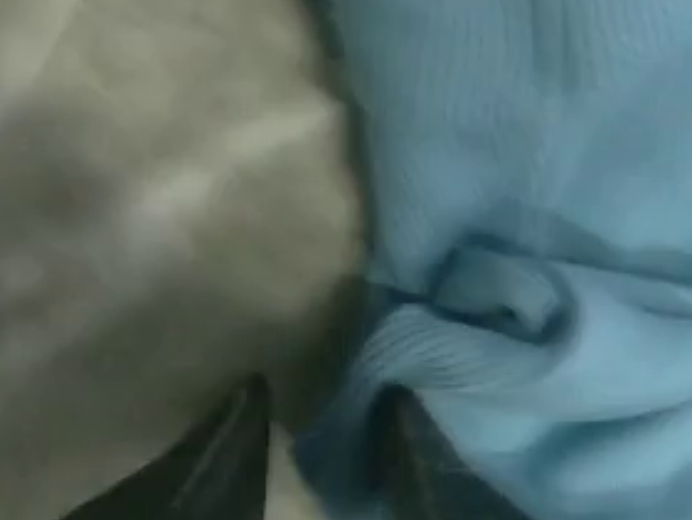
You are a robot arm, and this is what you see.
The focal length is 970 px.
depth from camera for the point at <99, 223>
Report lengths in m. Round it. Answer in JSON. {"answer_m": 0.12}
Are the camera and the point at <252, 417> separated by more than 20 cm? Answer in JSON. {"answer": false}
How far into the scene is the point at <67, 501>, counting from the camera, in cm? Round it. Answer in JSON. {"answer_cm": 14}
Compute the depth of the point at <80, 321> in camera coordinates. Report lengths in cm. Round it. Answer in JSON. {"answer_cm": 12}
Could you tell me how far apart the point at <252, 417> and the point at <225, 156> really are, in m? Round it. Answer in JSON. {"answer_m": 0.04}
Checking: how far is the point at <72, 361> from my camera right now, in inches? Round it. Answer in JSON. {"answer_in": 5}
